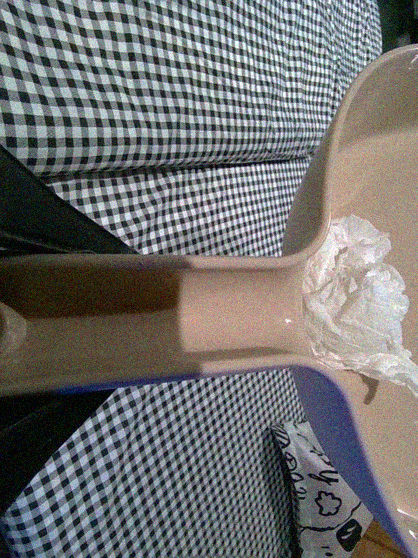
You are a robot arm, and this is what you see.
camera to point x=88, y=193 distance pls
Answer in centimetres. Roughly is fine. 49
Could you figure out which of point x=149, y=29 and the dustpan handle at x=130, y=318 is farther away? point x=149, y=29
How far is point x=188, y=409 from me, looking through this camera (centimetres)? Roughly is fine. 64
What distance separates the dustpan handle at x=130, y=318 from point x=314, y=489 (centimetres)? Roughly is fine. 90
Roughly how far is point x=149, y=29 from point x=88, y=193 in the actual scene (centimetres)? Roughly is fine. 23
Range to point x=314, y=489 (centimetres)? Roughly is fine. 80
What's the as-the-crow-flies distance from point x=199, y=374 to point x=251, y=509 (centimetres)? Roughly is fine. 87
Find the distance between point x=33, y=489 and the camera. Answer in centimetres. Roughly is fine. 43
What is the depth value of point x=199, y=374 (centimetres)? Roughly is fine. 8
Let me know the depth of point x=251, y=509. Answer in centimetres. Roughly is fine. 78
